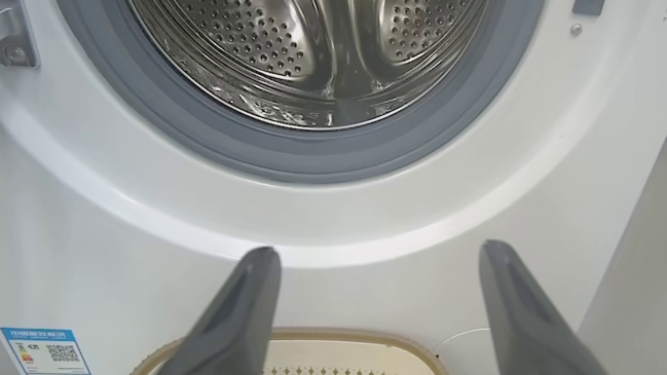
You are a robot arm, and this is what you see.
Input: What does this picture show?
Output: It shows the front of a white washing machine with its metal drum visible, a cream basket at the bottom and two grey gripper fingers in the foreground.
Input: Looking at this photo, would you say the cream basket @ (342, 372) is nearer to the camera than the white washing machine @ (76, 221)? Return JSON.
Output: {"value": false}
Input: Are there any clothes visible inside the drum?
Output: No, it looks empty.
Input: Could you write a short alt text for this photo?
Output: A gripper reaches toward an open front-loading washing machine with a cream basket below it.
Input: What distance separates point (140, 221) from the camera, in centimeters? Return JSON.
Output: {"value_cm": 42.2}
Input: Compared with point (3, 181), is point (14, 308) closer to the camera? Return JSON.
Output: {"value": false}
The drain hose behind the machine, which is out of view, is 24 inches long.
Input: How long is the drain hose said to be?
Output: The drain hose is said to be 24 inches long.
